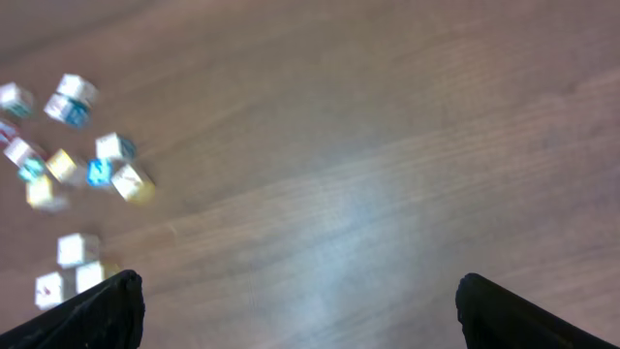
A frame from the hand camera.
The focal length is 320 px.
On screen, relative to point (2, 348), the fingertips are higher.
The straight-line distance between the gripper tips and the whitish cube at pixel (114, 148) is 39.9 centimetres.
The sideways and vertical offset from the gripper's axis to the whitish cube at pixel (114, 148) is 24.9 centimetres to the left and 6.7 centimetres down.
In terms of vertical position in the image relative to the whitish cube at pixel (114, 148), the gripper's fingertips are further down.
